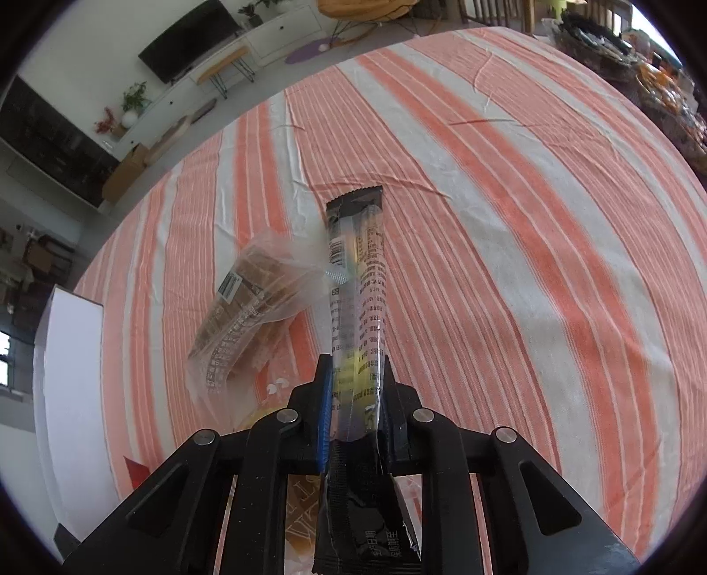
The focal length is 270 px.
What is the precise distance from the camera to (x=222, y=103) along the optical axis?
5.552 ft

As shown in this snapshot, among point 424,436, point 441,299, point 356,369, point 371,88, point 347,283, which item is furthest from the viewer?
point 371,88

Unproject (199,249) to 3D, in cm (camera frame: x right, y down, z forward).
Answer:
(-14.8, -4.2, 23.8)

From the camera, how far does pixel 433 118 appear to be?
19.4 cm

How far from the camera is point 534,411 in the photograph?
109mm

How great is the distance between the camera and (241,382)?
6.85 inches

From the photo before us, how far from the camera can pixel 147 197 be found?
13.89 inches

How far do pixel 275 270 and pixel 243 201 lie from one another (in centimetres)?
11.5

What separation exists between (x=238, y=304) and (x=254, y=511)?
13.9 cm

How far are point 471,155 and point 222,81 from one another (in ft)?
8.389

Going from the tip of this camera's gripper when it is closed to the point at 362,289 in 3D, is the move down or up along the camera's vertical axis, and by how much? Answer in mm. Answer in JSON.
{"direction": "up", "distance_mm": 38}

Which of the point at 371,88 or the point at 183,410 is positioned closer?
the point at 183,410

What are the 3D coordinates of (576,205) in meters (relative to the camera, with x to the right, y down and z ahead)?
(0.155, -0.060, 0.131)

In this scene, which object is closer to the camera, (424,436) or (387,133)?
(424,436)

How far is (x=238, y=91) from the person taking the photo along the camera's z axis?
1.656 m

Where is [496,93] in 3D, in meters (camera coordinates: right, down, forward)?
(0.142, -0.193, 0.182)

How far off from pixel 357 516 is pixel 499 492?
49 mm

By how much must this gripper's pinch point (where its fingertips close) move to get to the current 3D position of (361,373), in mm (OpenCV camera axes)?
(3, -6, -29)

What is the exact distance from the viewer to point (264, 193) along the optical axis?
0.229 m

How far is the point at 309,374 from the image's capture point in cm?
15.9

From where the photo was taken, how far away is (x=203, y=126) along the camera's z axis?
163.3 centimetres

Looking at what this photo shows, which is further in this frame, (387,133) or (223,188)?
(223,188)

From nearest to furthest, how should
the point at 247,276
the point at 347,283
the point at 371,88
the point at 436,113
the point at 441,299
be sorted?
the point at 347,283 < the point at 441,299 < the point at 247,276 < the point at 436,113 < the point at 371,88

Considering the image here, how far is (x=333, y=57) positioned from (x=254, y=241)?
1.907 metres

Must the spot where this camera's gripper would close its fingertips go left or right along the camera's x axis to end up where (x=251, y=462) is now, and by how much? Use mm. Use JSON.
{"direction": "left", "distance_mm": 26}

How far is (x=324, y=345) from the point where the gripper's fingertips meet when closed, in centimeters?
3.7

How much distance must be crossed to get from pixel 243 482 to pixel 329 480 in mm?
43
